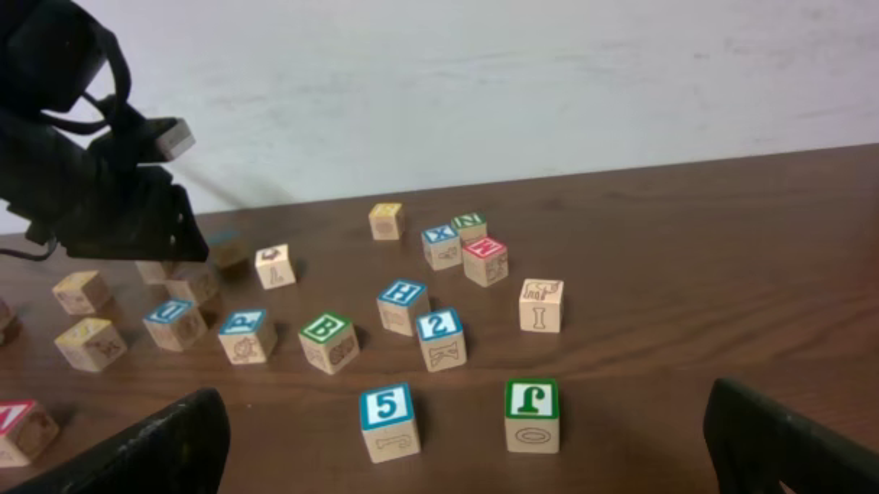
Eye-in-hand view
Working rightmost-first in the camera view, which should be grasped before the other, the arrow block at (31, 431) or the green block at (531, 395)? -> the green block
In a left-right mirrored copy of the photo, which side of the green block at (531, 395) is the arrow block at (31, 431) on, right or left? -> right
